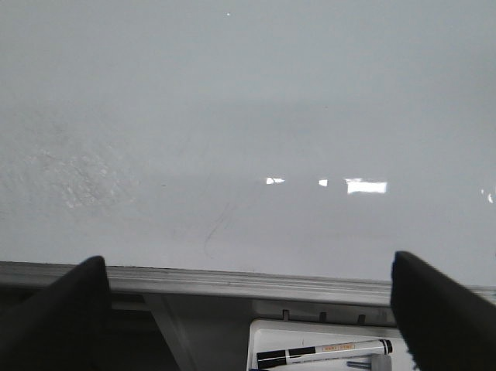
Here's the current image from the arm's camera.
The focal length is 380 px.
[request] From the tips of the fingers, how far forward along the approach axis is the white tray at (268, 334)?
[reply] about 230 mm
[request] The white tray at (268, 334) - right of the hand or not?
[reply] yes
